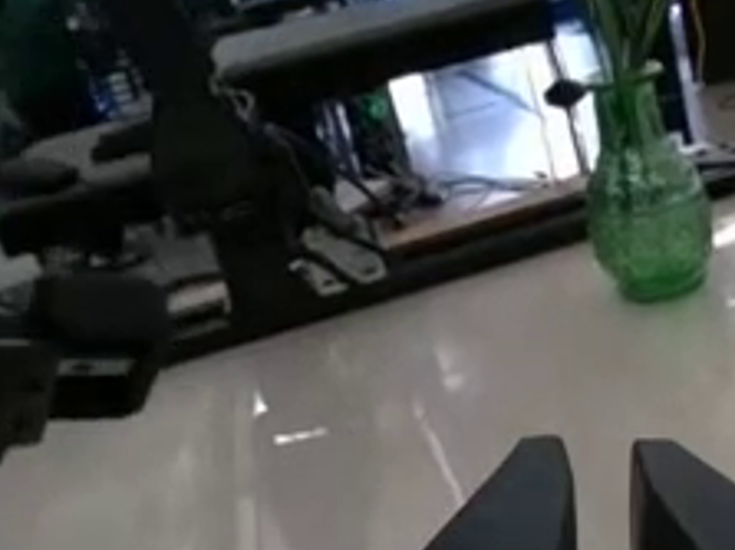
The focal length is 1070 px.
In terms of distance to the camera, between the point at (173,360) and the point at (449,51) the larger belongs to the point at (449,51).
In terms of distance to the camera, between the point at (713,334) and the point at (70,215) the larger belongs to the point at (70,215).
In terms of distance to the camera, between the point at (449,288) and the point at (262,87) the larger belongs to the point at (262,87).
